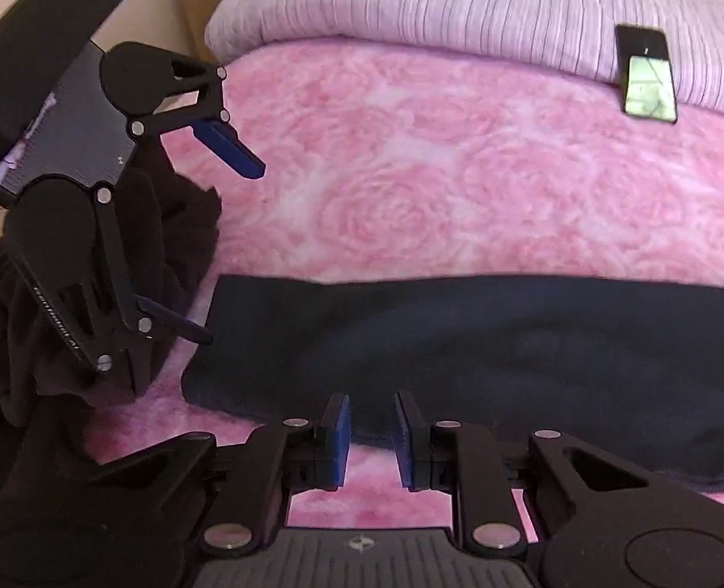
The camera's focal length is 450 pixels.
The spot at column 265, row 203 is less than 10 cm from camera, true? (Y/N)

N

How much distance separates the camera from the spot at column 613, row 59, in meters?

~0.412 m

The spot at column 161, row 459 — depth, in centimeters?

~8.0 cm

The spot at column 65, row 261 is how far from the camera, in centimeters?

~14.4 cm

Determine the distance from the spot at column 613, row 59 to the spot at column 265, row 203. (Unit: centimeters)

~41.9 cm

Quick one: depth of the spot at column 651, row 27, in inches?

~15.0 in

